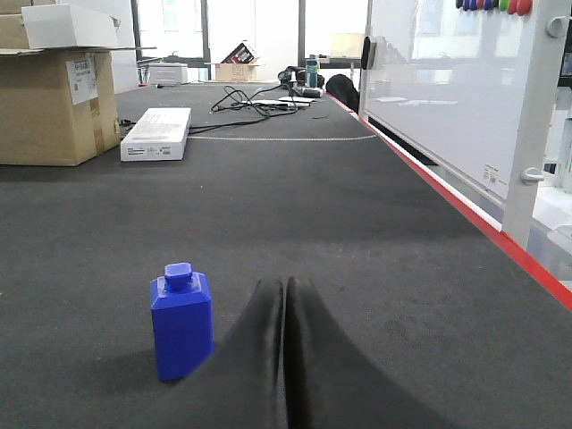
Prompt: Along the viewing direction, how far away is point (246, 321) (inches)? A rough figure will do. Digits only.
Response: 4

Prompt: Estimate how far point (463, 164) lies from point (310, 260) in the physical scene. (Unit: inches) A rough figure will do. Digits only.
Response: 17

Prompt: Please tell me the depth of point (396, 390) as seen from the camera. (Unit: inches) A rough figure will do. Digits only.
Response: 3

